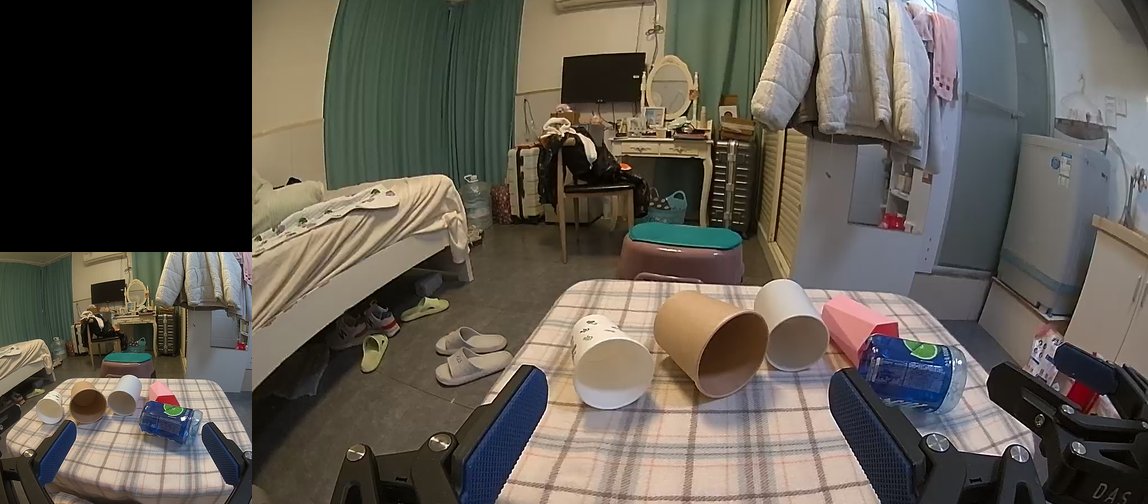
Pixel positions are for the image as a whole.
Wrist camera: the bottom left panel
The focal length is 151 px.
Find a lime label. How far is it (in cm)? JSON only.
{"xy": [171, 425], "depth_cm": 24.4}
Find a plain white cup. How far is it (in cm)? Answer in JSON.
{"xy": [124, 397], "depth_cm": 34.2}
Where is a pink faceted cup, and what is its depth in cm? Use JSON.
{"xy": [163, 396], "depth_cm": 31.8}
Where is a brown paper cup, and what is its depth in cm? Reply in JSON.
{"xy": [87, 402], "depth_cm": 39.7}
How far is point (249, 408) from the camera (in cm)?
105.4
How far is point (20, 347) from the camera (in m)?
1.29
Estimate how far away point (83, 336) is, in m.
1.96
